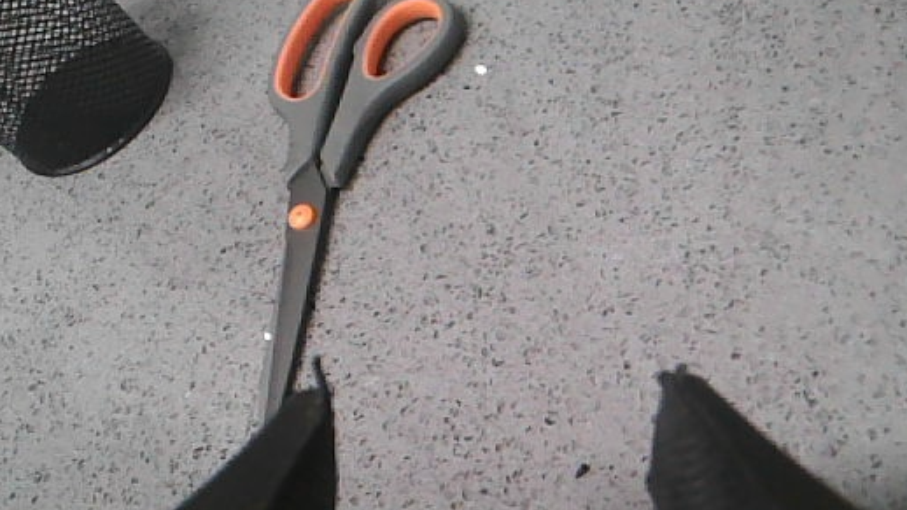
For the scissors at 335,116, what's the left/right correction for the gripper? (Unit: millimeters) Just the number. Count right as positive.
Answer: -61
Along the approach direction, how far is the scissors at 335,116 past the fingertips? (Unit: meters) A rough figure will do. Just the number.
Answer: 0.23
